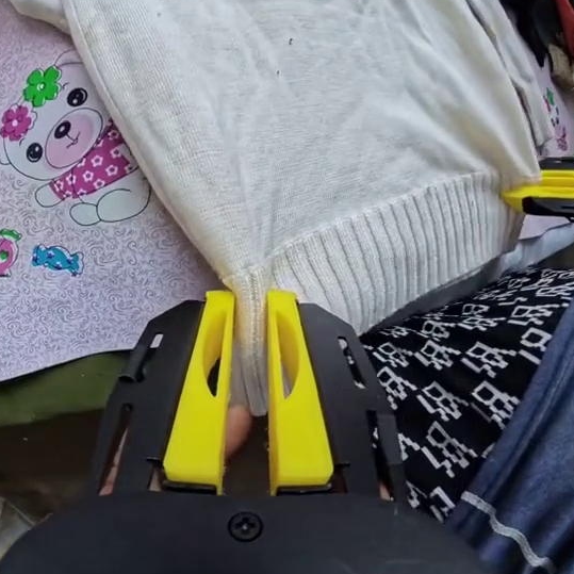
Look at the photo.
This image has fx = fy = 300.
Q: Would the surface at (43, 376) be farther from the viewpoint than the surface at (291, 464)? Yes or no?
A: yes
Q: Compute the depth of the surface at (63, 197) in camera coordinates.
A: 16.0 cm
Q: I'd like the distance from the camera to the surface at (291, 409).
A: 7.7 cm
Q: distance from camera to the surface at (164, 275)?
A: 19.1 cm
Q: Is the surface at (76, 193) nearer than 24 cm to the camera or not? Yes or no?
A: yes
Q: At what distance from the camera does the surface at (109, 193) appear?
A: 16.9 cm
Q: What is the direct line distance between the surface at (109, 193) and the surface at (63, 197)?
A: 3.4 cm
